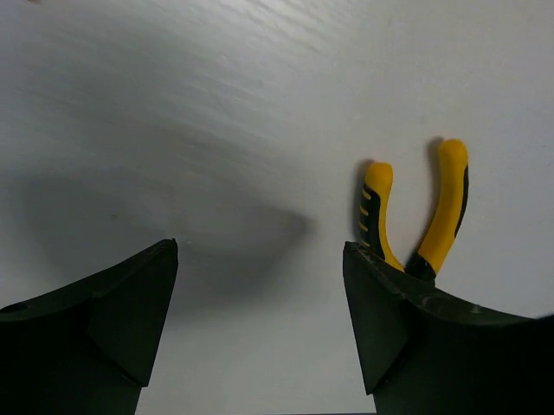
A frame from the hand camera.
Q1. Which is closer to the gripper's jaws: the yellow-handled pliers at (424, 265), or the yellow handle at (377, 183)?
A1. yellow handle

